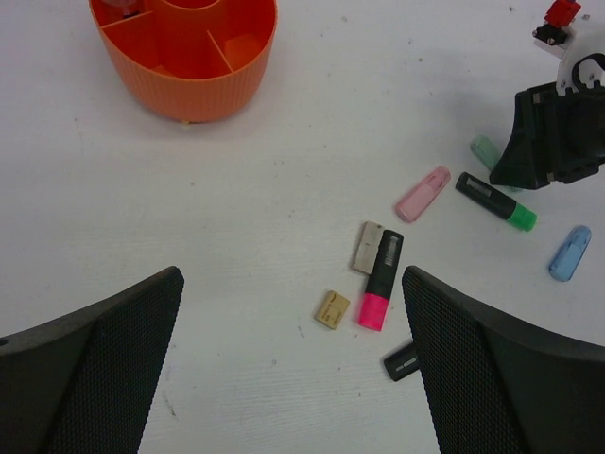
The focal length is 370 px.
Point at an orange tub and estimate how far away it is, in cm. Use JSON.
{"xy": [190, 57], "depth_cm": 32.3}
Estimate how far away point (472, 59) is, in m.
0.49
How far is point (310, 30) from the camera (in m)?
0.43
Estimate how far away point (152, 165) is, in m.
0.36
